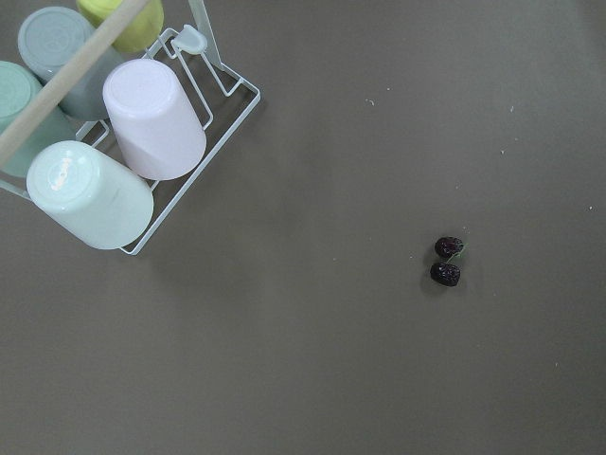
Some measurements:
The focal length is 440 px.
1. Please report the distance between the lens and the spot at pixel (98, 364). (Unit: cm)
44.8
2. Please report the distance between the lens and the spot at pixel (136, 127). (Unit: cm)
33.5
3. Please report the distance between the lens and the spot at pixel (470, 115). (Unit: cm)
50.9
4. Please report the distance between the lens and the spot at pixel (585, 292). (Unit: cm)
48.0
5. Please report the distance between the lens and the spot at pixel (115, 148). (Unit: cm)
48.4
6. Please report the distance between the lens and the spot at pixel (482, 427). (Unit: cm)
45.2
